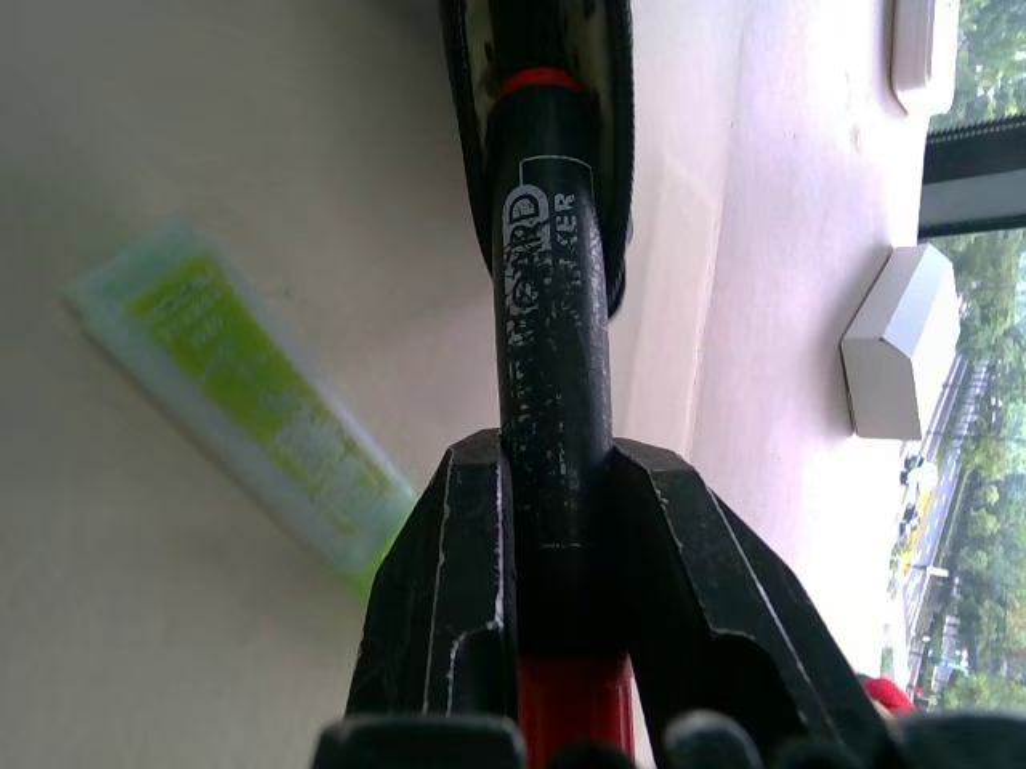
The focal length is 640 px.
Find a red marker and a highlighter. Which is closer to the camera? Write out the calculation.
Red marker: at (549, 343), depth ~ 9.2 cm
Highlighter: at (242, 393), depth ~ 12.6 cm
Depths: 9.2 < 12.6
Answer: red marker
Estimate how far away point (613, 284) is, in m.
0.110
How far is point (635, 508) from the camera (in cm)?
7.7
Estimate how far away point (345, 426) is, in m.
0.141
